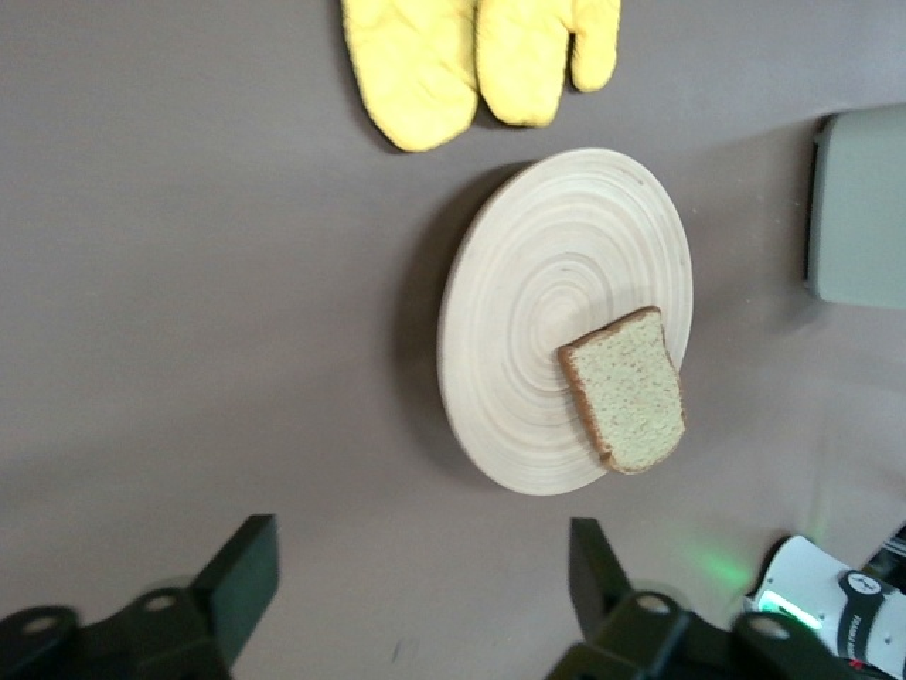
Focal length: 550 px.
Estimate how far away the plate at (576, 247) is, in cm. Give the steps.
Actual size ≈ 28.8 cm
Edges: (466, 450), (656, 180)
Apparent size = √((656 - 466)² + (450 - 180)²) = 330 px
Depth = focal length · actual size / apparent size = 550 · 28.8 / 330 = 48.0 cm
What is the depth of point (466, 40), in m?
0.38
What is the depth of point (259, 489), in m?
0.38
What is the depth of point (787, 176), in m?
0.69
